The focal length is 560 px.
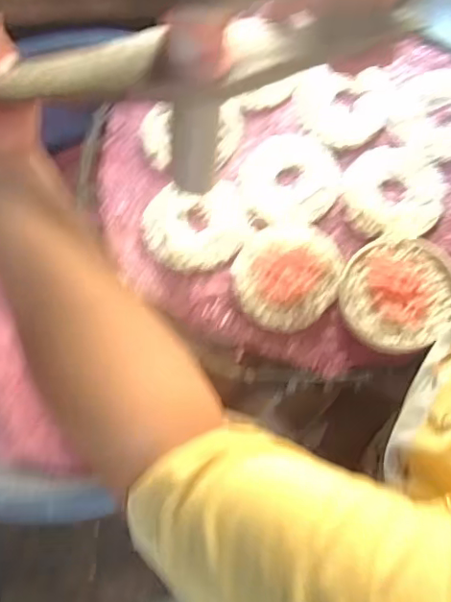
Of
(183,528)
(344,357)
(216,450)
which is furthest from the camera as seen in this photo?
(344,357)

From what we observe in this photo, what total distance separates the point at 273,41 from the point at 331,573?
29.1 centimetres

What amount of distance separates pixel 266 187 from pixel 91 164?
14.6 cm

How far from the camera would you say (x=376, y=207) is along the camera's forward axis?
44.4 cm

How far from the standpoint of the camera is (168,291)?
42.4 cm

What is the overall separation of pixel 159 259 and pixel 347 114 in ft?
0.658

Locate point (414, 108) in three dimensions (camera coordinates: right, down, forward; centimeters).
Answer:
(15.6, -15.9, 47.1)

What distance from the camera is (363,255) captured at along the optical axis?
0.428 m

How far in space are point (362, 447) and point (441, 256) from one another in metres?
0.178

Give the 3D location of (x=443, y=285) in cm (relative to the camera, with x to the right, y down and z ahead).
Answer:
(16.1, -1.1, 41.5)

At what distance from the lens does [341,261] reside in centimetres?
42.4

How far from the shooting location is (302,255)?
16.74 inches

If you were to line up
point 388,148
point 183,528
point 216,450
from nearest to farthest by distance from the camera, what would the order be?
point 183,528, point 216,450, point 388,148

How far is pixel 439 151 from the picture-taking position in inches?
18.04

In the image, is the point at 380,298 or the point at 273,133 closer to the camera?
the point at 380,298

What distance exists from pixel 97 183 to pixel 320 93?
201mm

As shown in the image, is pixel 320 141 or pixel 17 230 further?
pixel 320 141

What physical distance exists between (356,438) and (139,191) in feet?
0.925

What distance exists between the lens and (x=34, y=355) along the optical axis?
280mm

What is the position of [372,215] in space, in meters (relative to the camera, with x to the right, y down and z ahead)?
(0.115, -0.067, 0.440)

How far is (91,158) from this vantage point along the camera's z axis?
0.471 metres

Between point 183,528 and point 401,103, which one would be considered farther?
point 401,103

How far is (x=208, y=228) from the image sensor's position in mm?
440
